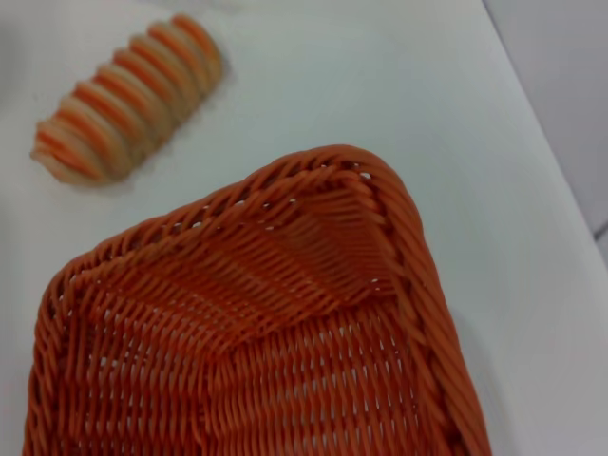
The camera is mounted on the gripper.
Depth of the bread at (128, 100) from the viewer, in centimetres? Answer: 36.6cm
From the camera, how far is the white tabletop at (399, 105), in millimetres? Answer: 420mm
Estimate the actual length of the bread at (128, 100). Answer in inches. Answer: 5.4in
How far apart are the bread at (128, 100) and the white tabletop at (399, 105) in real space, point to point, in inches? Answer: 7.4in
